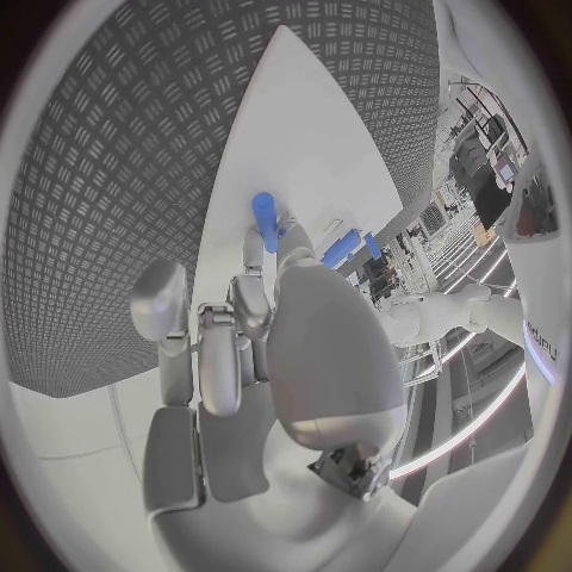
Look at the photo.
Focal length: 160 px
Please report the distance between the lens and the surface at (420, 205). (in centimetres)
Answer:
36.6 centimetres.
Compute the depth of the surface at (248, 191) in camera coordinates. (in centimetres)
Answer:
9.1 centimetres.
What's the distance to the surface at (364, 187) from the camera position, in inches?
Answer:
5.8 inches.
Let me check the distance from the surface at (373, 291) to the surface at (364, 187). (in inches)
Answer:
71.7 inches.
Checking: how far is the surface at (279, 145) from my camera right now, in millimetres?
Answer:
75 millimetres.
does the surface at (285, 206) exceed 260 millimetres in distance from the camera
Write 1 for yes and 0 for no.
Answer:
0
